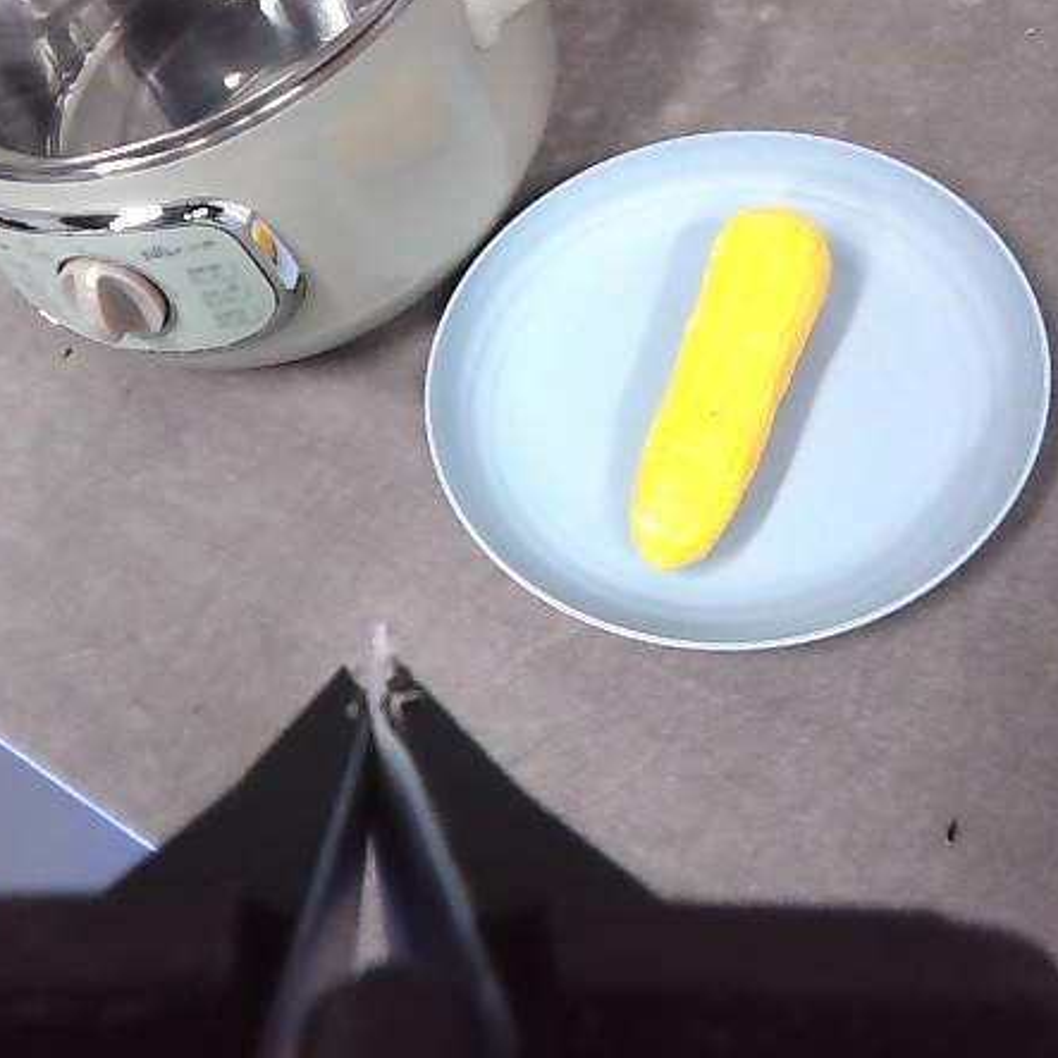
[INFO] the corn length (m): 0.129
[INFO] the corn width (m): 0.035
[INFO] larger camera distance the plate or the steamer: plate
